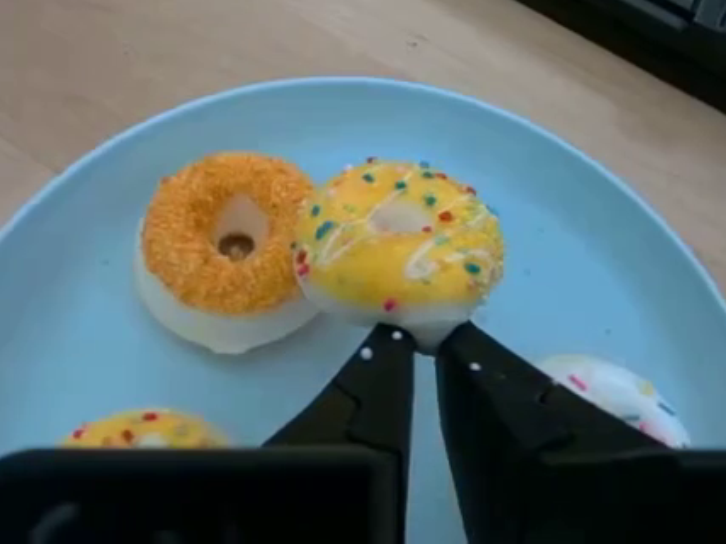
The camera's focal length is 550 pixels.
I'd like the distance from the camera to the yellow sprinkled donut at x=400, y=242. A rough figure will do.

0.10 m

Does the hand have to go higher or lower in its camera image to point at the yellow sprinkled donut at x=400, y=242?

up

